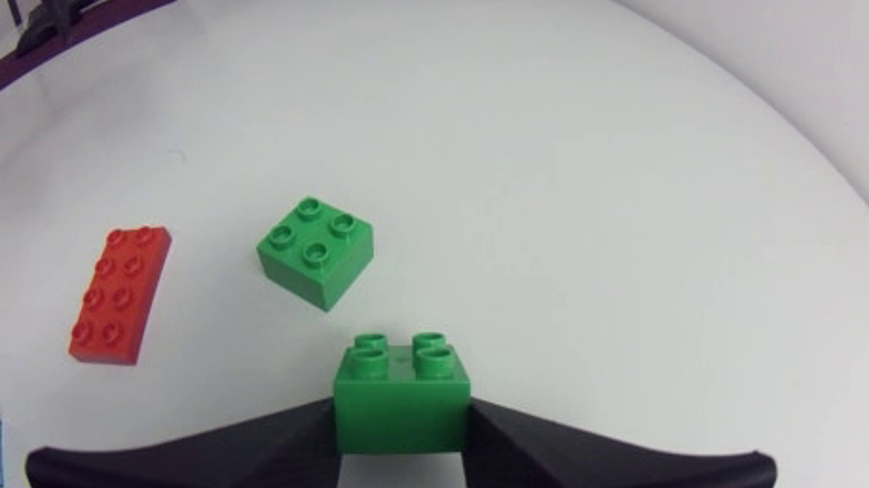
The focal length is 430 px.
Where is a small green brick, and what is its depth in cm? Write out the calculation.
Location: (317, 247)
Endpoints: (286, 287), (345, 213)
Apparent size = sqrt((345 - 286)^2 + (287 - 213)^2) = 95 px
True size ≈ 3.5 cm
Distance from the camera = focal length * true size / apparent size = 430 * 3.5 / 95 = 15.8 cm
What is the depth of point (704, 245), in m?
0.187
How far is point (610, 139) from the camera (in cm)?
23.1
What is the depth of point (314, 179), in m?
0.198
